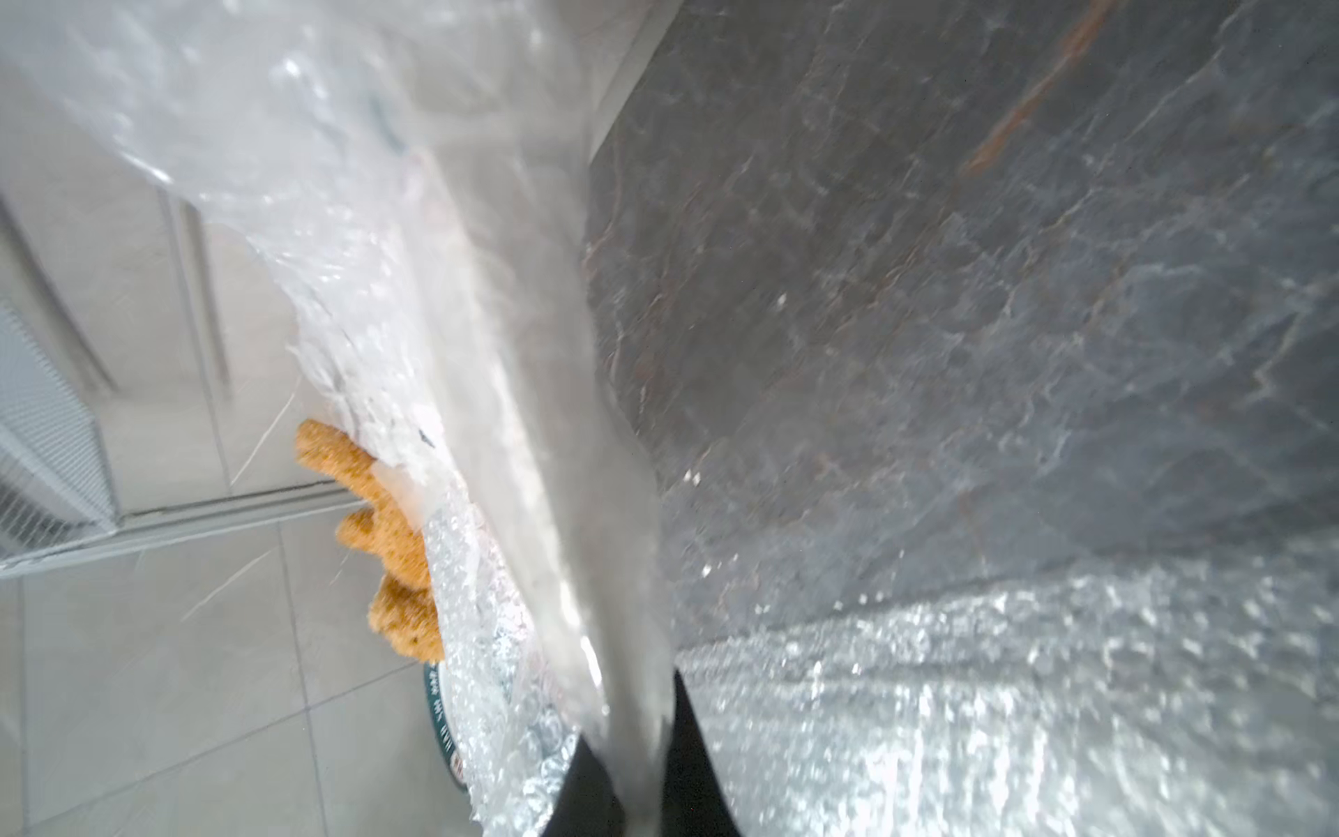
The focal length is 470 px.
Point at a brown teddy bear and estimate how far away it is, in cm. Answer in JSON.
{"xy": [374, 530], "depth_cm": 53.6}
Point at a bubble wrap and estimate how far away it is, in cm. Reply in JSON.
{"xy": [1113, 699], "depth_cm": 15.2}
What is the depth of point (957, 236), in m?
0.175
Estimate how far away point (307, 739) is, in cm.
66.0
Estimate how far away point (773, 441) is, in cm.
24.2
